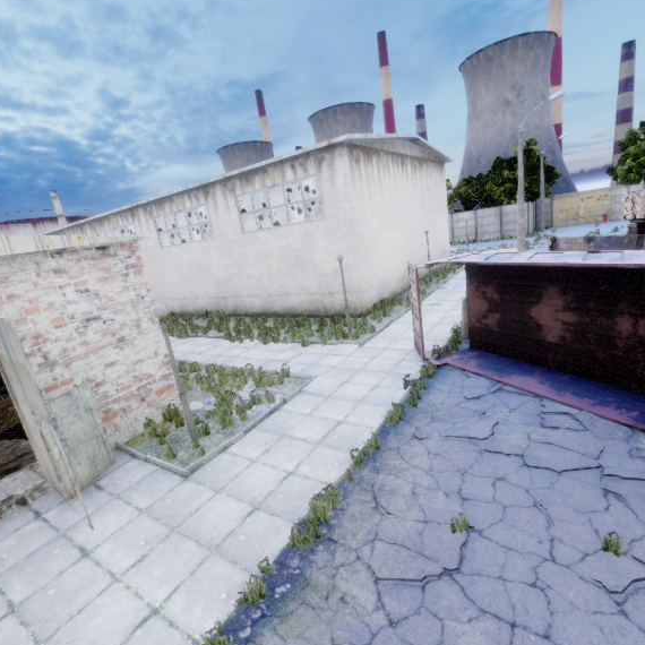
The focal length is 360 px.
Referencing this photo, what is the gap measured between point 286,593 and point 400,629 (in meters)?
1.50

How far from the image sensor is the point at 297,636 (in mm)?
4216

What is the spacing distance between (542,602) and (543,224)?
48775 millimetres

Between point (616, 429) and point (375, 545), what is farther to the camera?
point (616, 429)

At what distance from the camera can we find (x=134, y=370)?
9.57 meters

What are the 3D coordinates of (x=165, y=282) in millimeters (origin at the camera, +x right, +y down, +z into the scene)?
(-11242, -2873, 25827)

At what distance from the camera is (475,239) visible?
4461 cm

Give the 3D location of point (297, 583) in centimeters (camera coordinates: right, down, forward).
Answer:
(-35, 354, 487)

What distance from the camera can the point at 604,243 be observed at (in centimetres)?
1211

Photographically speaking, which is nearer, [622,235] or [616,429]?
[616,429]

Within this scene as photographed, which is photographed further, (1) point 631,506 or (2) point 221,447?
(2) point 221,447

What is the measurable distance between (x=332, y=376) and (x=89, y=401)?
652cm

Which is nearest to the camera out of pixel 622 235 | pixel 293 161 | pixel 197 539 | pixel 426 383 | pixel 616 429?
pixel 197 539

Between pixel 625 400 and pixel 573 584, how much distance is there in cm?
492

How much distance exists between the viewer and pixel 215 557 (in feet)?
17.9

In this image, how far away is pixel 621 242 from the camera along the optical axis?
460 inches

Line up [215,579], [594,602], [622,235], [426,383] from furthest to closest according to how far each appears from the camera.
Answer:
[622,235]
[426,383]
[215,579]
[594,602]

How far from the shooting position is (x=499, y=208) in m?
42.5

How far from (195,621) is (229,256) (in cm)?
1916

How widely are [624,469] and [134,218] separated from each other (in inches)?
1127

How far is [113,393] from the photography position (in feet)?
30.0

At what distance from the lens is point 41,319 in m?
7.85

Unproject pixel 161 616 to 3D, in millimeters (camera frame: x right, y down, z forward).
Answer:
(-2127, 3865, 4695)
